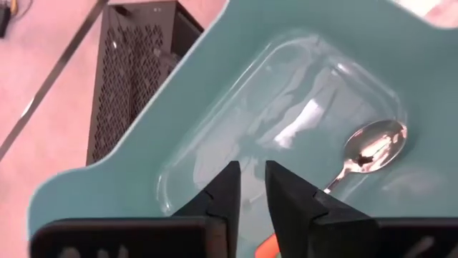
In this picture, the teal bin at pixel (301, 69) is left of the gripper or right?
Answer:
Right, judging by the image.
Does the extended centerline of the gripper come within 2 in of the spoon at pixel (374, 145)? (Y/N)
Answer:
N
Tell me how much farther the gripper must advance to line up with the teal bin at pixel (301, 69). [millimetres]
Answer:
126 mm in the pointing direction.
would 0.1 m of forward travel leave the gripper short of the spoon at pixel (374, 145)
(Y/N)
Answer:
N
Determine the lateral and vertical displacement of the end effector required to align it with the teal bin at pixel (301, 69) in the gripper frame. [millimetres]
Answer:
Move the gripper 55 mm right and 36 mm up.
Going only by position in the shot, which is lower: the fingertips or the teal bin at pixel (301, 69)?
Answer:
In the shot, the fingertips appear lower than the teal bin at pixel (301, 69).
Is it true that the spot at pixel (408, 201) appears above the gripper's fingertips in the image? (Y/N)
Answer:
N.
